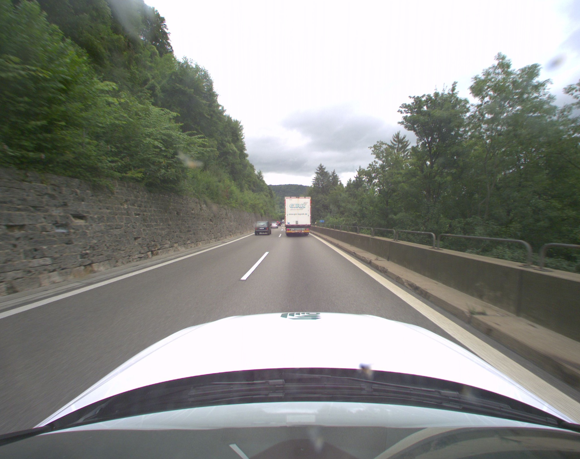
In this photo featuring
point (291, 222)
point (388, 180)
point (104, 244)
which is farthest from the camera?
point (291, 222)

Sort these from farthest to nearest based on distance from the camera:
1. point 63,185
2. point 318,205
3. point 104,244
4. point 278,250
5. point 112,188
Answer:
point 318,205 > point 278,250 > point 112,188 > point 104,244 > point 63,185

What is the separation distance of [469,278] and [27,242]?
9.63 m

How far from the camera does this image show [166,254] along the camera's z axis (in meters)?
11.4

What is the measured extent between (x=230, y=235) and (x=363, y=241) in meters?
14.6

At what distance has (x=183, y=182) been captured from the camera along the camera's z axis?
15.3m

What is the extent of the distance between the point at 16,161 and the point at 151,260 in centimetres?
496

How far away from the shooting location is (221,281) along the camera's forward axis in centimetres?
625

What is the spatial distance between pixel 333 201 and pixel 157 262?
5190 centimetres

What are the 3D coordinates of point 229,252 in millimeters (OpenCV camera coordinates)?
(-3037, 1125, 12484)

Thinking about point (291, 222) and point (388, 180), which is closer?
point (388, 180)

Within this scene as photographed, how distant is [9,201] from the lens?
224 inches

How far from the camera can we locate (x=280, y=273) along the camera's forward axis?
7.16 meters

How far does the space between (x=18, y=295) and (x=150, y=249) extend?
503 cm

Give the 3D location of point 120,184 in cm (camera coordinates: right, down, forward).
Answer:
(-647, -172, 937)

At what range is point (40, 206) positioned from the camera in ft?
20.8

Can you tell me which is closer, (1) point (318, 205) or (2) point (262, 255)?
(2) point (262, 255)

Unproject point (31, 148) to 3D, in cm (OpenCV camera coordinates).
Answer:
(-659, -205, 630)

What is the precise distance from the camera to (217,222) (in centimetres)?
2019

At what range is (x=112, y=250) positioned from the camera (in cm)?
829

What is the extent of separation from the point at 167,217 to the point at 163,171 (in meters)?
2.76

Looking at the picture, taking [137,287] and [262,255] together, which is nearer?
[137,287]

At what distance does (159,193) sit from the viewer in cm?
1220
